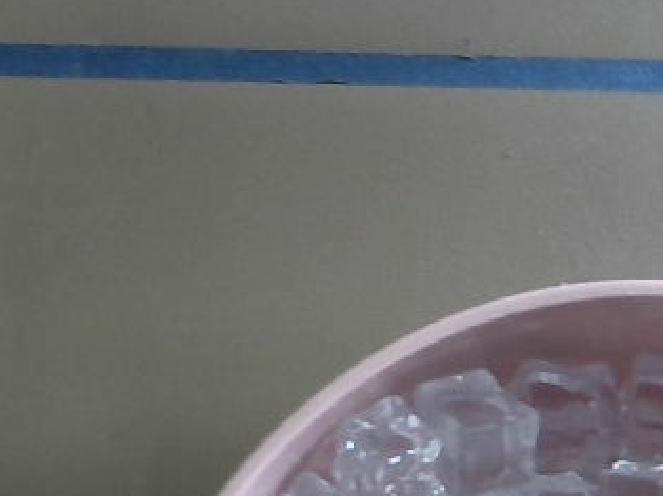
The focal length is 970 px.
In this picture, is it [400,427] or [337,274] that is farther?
[337,274]

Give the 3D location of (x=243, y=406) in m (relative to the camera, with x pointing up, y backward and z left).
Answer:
(-0.047, -0.286, 0.026)

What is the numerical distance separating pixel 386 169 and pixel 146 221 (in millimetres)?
74

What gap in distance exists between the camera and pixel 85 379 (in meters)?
0.29

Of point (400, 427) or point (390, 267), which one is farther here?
point (390, 267)

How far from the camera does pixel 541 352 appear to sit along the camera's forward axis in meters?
0.23

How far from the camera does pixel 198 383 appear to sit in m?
0.29

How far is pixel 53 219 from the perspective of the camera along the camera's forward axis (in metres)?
0.29

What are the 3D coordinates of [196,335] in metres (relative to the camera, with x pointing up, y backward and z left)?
(-0.026, -0.288, 0.040)

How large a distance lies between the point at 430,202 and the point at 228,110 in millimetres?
67

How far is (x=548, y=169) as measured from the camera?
29.4 cm

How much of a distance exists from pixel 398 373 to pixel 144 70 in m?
0.14

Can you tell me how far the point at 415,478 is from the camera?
0.23 m

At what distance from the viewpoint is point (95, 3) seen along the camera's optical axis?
297 mm

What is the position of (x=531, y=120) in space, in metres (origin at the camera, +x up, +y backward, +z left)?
(0.038, -0.296, -0.060)

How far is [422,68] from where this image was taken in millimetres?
297

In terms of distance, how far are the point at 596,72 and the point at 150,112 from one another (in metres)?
0.14

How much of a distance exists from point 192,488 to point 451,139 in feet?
0.42

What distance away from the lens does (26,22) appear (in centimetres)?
29.6

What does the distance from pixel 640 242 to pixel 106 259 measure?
160 mm

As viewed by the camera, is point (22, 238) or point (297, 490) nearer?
point (297, 490)
